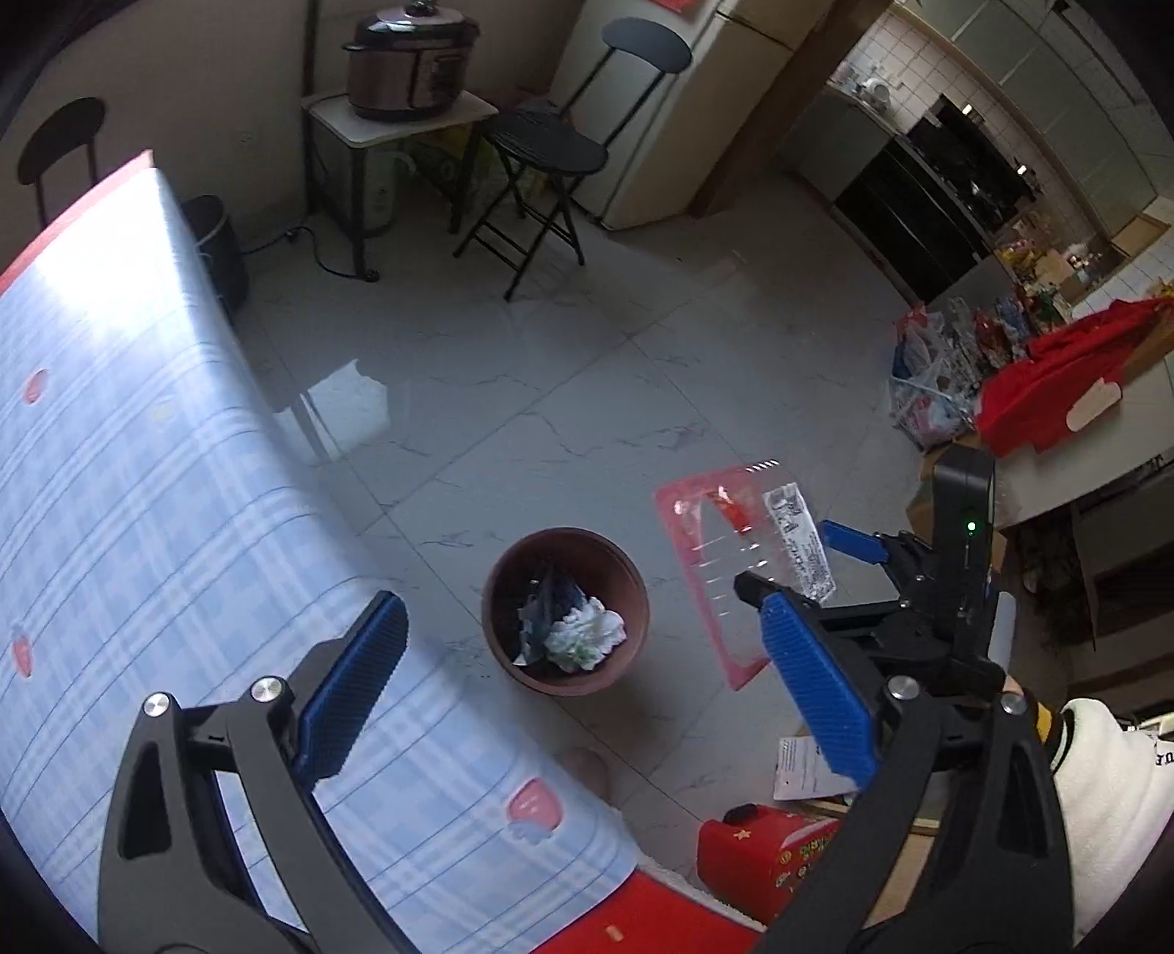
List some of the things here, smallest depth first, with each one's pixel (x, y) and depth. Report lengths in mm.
1. crumpled white tissue: [589, 632], 691 mm
2. brown trash bin: [600, 568], 748 mm
3. black folding chair: [539, 137], 812 mm

